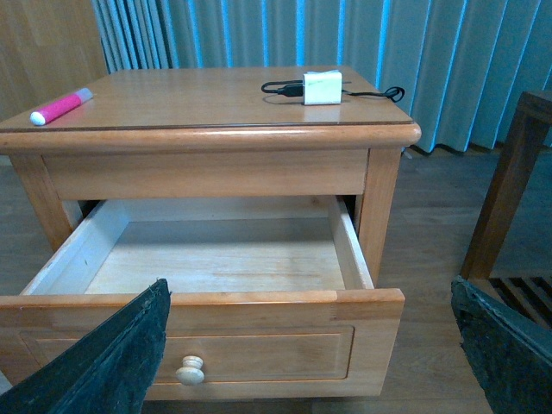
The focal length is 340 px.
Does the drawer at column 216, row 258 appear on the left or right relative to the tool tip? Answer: It's left for the drawer at column 216, row 258.
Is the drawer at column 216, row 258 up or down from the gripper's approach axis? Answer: You'd move down.
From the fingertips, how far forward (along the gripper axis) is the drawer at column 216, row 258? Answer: Roughly 0.315 m ahead of the tips.
